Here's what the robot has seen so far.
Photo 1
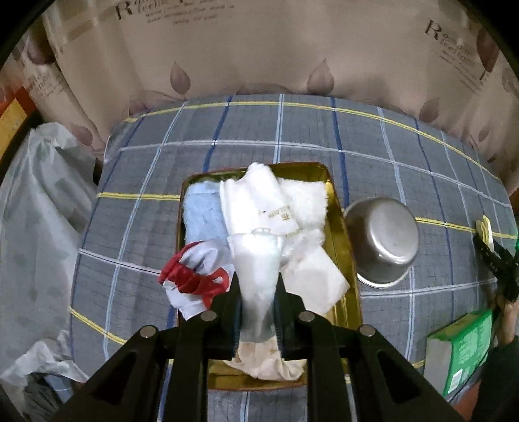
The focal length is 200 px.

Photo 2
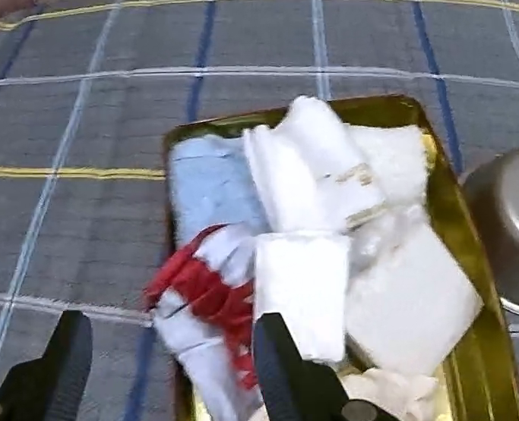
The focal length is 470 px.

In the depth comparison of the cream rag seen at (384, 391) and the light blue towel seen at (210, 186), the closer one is the cream rag.
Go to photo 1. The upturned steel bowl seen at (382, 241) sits 7.5 inches from the camera.
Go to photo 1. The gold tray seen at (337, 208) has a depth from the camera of 7.8 inches.
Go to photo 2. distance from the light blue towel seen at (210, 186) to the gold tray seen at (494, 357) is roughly 7.6 inches
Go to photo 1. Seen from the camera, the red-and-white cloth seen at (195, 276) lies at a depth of 6.2 inches.
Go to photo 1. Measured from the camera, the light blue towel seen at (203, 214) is 8.3 inches away.
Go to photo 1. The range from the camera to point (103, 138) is 13.6 inches.
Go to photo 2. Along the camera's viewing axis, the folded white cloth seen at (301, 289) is 8.4 inches out.
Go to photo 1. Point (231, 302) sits 3.4 inches from the camera.
